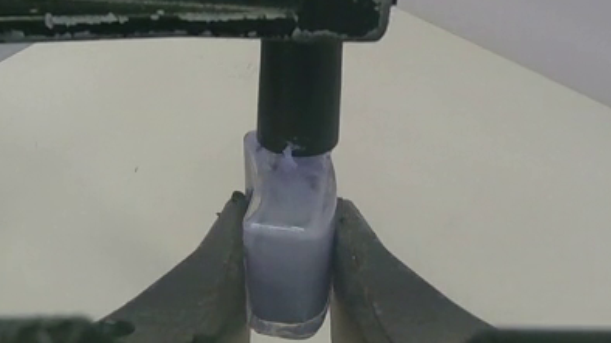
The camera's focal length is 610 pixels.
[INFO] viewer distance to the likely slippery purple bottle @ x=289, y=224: 110 mm.
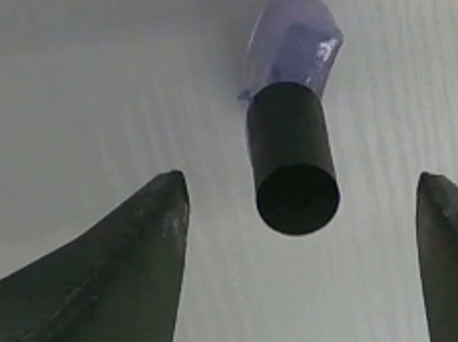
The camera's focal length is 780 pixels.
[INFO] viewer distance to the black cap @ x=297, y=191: 133 mm.
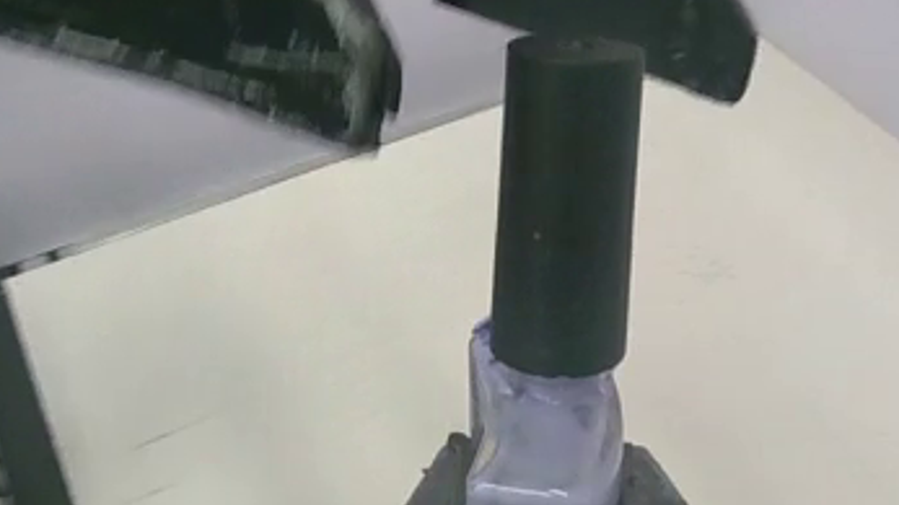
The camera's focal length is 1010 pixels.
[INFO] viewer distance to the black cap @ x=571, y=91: 102 mm.
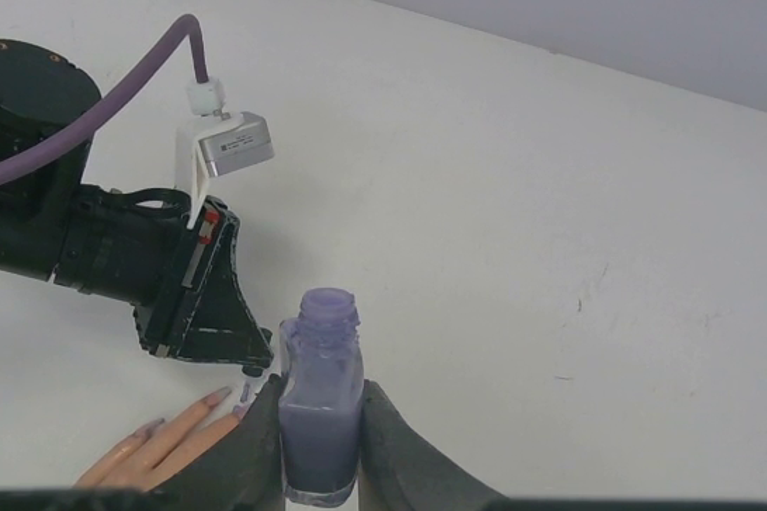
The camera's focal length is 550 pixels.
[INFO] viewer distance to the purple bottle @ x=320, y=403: 118 mm.
